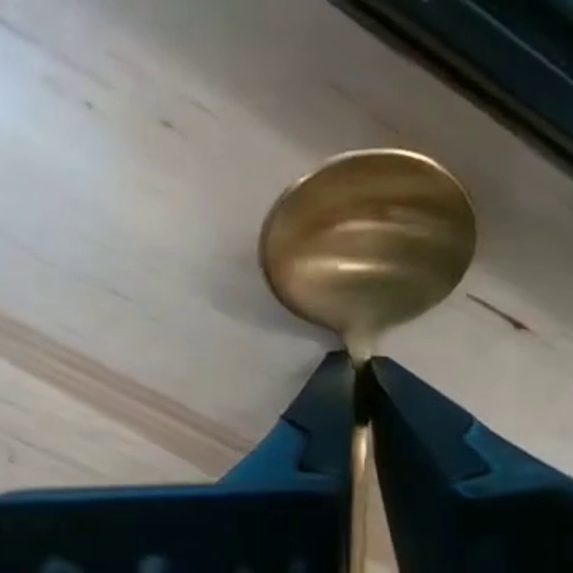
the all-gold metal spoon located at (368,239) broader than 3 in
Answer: no
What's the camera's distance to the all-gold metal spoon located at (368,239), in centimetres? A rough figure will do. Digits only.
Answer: 10
